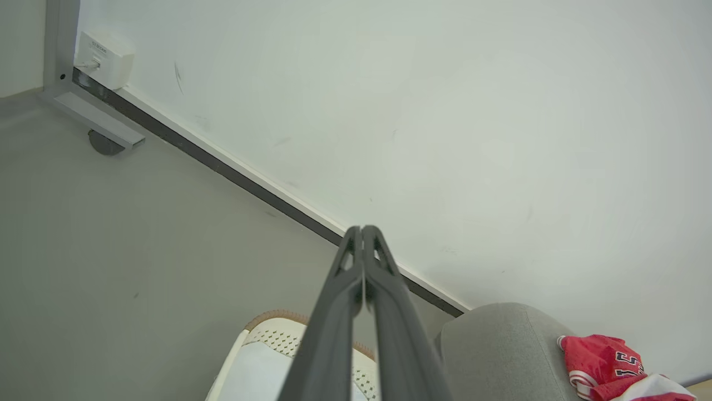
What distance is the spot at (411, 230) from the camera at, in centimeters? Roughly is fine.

The camera is 79 cm from the spot at (411, 230).

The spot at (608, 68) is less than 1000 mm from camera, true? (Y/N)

Y

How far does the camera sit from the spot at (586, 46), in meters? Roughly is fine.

Maybe 0.49 m.

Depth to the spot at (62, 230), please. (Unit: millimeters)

About 434 mm from the camera.

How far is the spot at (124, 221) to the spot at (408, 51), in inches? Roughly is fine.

Somewhere around 25 in.

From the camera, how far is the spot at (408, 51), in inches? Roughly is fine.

It's roughly 21 in from the lens.

